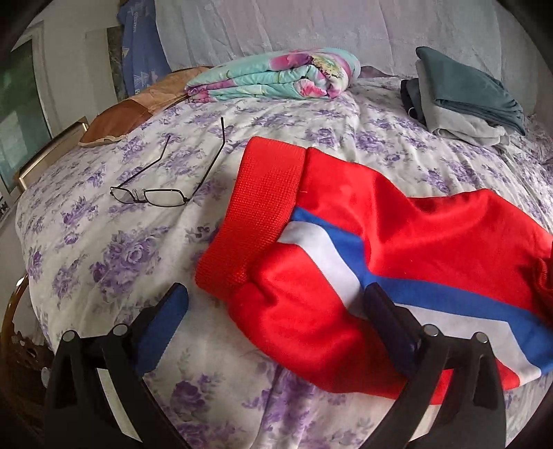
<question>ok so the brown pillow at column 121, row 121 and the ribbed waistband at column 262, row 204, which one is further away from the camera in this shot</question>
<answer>brown pillow</answer>
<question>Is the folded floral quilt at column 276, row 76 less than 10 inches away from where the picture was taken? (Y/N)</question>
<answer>N.</answer>
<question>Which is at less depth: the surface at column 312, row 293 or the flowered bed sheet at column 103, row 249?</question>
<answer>surface at column 312, row 293</answer>
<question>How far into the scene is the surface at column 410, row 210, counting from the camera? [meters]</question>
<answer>0.127</answer>
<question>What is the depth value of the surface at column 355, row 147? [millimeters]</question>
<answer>224</answer>
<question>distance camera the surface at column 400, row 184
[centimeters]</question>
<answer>18.4</answer>
